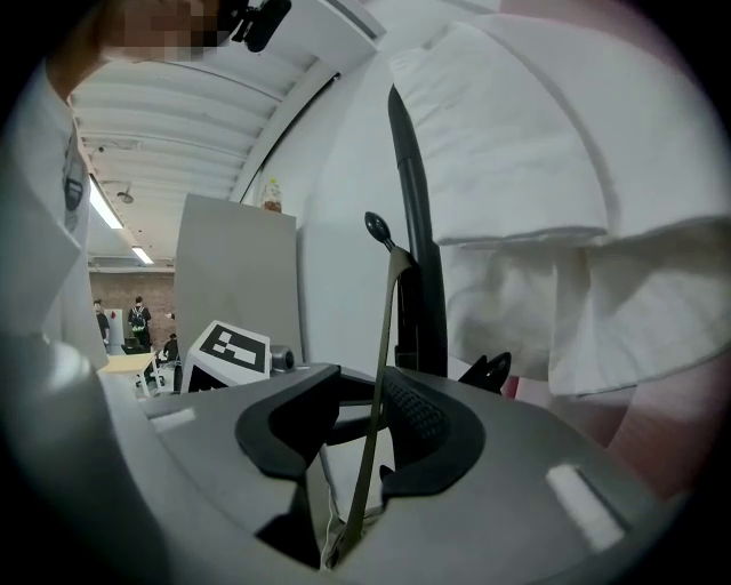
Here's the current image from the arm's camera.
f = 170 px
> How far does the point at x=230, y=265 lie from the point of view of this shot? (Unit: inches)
It's about 17.3 in away.
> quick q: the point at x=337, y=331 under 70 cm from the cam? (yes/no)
yes
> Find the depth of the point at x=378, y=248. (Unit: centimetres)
Approximately 42.8 cm.
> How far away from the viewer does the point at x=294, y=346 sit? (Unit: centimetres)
The depth is 58.2 cm.
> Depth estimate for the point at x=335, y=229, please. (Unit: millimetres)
Looks like 528 mm.
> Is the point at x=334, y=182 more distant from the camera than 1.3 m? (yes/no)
no
